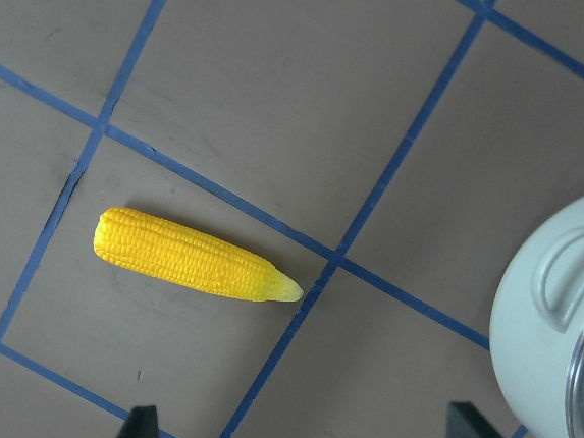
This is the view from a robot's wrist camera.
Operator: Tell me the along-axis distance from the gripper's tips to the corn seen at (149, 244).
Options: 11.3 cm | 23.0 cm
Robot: 23.0 cm
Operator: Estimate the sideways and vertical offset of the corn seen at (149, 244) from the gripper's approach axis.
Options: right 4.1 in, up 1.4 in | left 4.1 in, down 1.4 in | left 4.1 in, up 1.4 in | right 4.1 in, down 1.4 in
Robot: left 4.1 in, up 1.4 in
